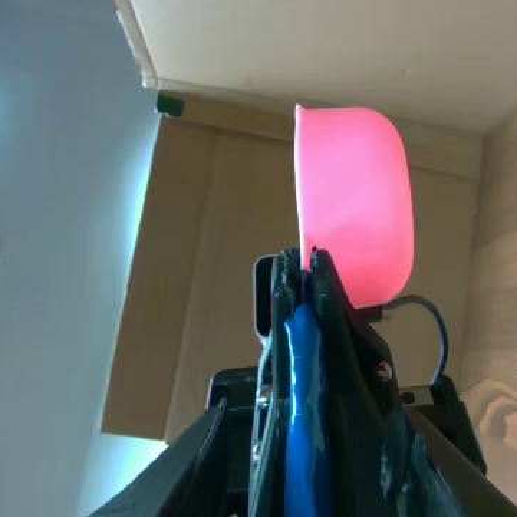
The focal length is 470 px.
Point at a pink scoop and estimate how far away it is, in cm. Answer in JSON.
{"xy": [349, 151], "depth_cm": 13.7}
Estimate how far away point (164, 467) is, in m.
0.067
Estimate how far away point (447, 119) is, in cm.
103.5
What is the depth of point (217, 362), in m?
0.978
